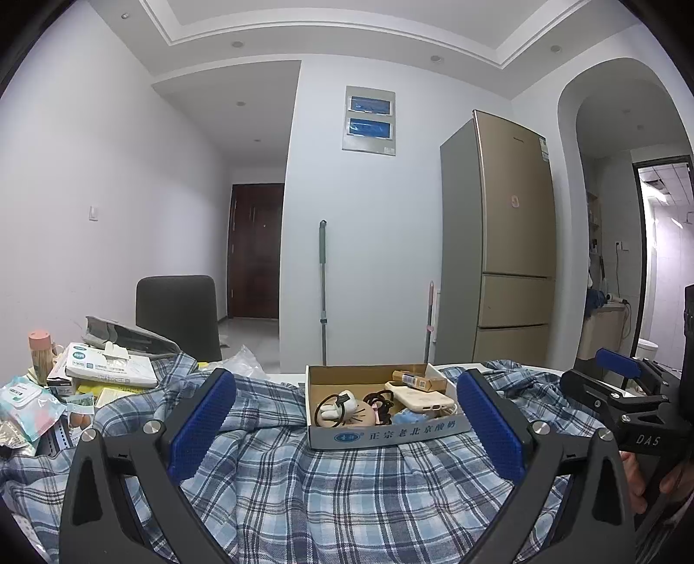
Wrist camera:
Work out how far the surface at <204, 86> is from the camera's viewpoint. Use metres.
Looks like 1.472 metres.
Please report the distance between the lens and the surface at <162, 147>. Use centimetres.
Somewhere near 168.6 centimetres.
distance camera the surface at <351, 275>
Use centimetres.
It's roughly 150.2 centimetres from the lens.
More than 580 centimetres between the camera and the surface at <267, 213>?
No.
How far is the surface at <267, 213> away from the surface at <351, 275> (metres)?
Looks like 2.973 metres.
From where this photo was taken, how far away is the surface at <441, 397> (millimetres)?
Roughly 368 millimetres.
